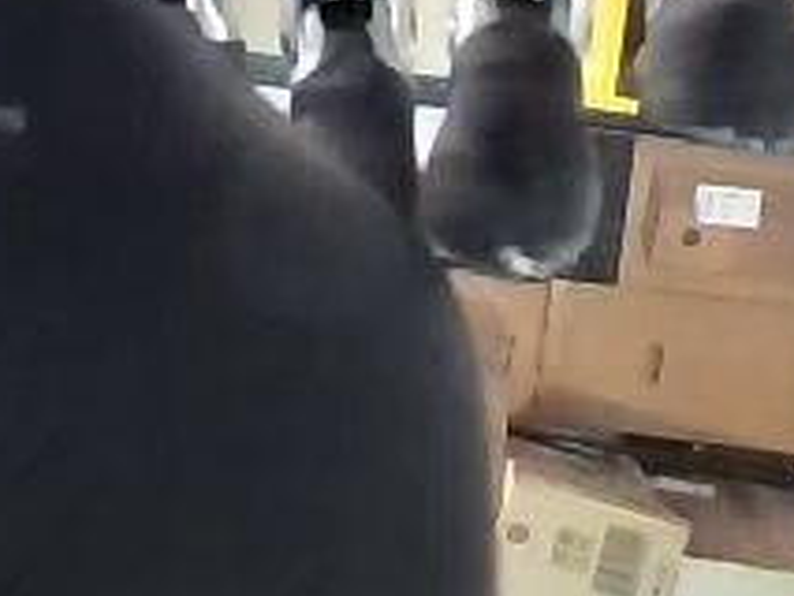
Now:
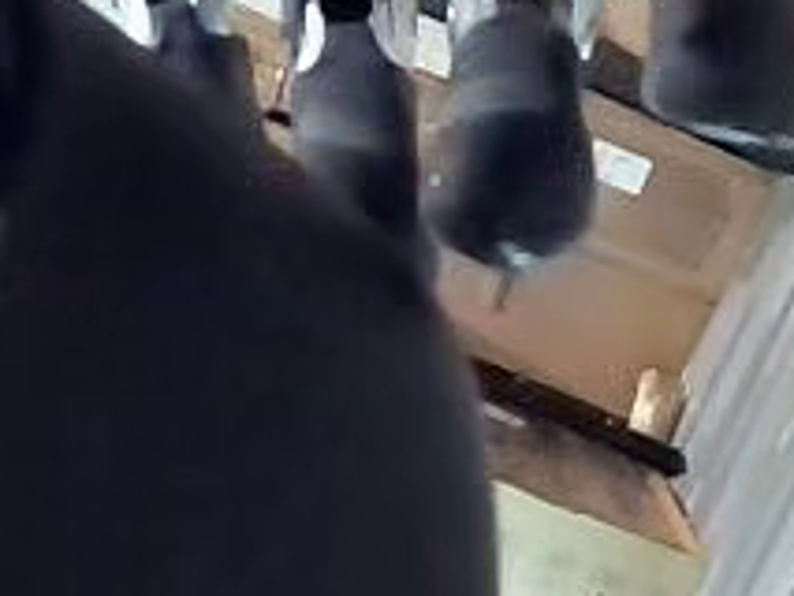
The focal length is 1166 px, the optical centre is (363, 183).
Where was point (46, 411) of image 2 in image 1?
on the gripper
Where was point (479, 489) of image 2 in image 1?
on the gripper
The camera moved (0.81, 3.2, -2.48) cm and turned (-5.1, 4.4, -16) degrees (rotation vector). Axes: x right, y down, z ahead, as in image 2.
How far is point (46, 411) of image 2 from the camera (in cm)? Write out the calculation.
In image 1: it moves with the camera, so can't triangulate
Estimated depth ≈ 6.3 cm
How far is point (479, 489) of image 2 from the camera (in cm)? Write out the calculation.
In image 1: it moves with the camera, so can't triangulate
Estimated depth ≈ 8.1 cm
